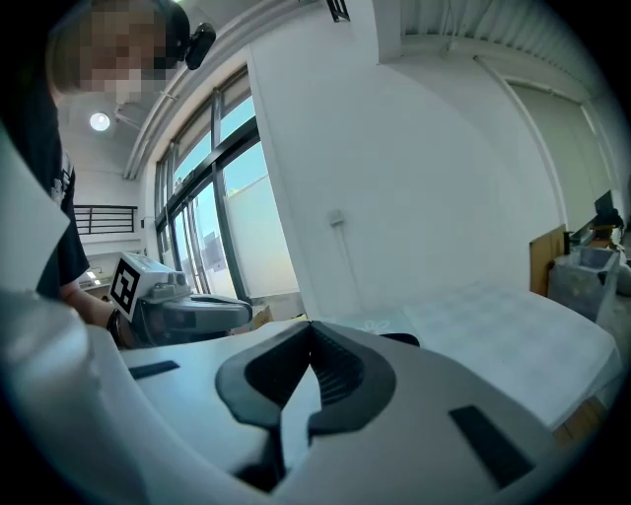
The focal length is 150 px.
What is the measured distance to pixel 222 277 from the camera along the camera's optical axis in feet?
5.51

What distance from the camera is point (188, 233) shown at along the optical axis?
186.2 cm

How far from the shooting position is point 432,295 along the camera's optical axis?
728 mm

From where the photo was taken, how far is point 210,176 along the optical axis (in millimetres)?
1655

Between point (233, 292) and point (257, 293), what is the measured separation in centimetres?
37.7

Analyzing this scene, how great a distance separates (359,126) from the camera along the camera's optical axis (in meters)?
0.78

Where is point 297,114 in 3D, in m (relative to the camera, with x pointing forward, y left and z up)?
(0.910, 0.134, 1.029)

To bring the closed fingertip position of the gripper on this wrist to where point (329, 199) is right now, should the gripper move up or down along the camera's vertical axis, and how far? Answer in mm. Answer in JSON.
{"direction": "up", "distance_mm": 358}

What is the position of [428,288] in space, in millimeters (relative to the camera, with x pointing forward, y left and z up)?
(736, -667, -233)

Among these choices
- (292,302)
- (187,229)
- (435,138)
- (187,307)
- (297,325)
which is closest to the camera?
(297,325)

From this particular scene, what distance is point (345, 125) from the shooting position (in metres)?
0.81

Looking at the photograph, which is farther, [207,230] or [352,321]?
[207,230]

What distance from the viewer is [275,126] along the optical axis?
978 millimetres

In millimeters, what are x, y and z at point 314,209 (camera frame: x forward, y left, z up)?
(932, 5, 252)

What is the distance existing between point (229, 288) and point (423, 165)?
2.17 m

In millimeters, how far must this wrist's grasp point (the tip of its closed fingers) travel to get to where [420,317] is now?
527

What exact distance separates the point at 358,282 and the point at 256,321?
85.4 cm

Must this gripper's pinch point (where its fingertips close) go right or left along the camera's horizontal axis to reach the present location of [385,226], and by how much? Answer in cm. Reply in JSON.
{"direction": "right", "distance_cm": 40.8}

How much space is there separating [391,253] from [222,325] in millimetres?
854

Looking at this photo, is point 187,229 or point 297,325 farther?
point 187,229

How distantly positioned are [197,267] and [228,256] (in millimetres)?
784

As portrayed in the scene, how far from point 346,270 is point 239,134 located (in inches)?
73.78

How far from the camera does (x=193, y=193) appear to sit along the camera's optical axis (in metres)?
1.79

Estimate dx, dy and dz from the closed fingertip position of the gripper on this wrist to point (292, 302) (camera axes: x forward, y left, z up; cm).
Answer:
(134.5, 22.1, -48.8)

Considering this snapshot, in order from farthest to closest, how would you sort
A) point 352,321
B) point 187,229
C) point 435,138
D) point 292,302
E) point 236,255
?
point 187,229 > point 236,255 > point 292,302 > point 435,138 > point 352,321

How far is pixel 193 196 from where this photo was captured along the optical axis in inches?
71.33

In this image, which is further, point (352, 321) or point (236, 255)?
point (236, 255)
